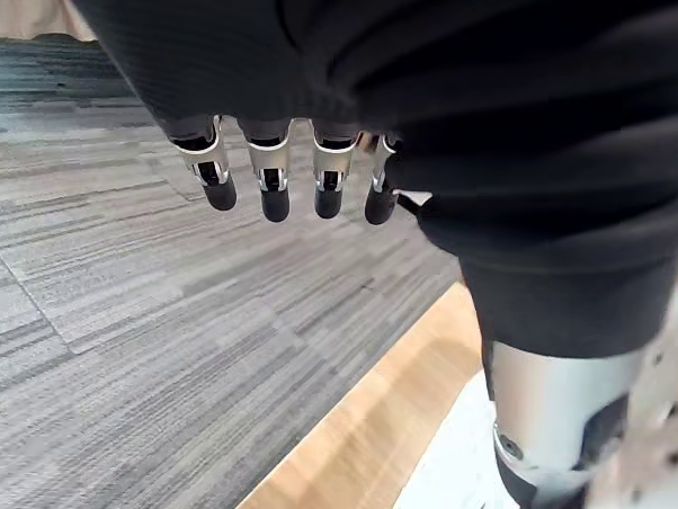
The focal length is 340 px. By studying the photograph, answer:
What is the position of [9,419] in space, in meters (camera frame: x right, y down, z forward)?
(-0.464, 0.232, 0.465)

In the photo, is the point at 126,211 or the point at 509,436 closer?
the point at 509,436

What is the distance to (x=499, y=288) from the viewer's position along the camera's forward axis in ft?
0.249

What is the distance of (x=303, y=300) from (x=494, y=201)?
2.571 ft

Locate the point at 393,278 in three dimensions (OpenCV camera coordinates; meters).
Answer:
(0.165, 0.075, 1.025)

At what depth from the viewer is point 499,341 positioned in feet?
0.293

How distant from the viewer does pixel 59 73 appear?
1201 millimetres

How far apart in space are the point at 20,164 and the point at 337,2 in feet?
3.654

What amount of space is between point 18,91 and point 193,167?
1.346 meters

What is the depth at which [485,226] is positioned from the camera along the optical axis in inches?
2.59

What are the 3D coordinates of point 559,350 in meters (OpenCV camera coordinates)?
(0.052, 0.023, 0.079)

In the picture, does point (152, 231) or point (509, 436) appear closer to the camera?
point (509, 436)

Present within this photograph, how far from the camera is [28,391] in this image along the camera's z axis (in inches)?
19.64

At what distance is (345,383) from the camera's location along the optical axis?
0.700 m

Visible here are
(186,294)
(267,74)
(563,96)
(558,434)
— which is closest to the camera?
(563,96)

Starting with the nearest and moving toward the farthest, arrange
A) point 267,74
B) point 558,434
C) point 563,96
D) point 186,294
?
point 563,96, point 267,74, point 558,434, point 186,294

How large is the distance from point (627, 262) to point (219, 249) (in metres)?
0.870

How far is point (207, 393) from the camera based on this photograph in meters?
0.589

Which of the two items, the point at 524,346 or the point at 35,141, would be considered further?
the point at 35,141

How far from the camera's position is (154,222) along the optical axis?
846 mm

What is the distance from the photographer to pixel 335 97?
7.0 centimetres

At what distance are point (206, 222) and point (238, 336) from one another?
14.31 inches

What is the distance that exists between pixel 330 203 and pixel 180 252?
2.361ft
